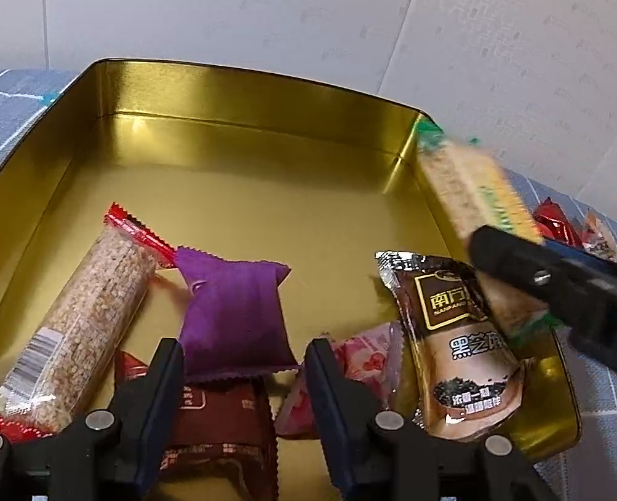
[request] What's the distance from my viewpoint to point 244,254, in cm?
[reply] About 21.1 cm.
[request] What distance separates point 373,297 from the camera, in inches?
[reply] About 8.6 in.
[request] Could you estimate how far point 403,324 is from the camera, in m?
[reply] About 0.206 m.
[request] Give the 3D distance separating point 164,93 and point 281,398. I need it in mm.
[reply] About 241 mm.
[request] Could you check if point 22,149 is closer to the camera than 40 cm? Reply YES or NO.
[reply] YES.
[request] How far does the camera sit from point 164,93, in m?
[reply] About 0.264 m.
